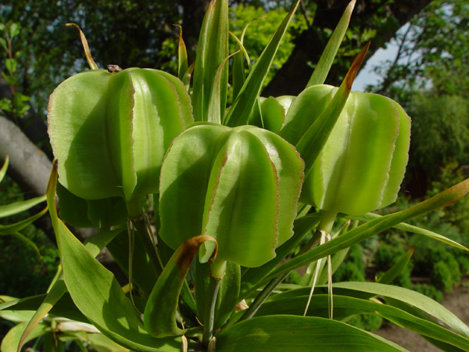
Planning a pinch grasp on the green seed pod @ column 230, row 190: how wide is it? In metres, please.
0.028 meters
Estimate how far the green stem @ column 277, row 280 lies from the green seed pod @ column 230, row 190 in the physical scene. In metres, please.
0.039 meters
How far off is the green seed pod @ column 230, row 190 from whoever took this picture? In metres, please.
0.119 meters
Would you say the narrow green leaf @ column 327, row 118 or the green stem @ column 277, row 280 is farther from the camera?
The green stem
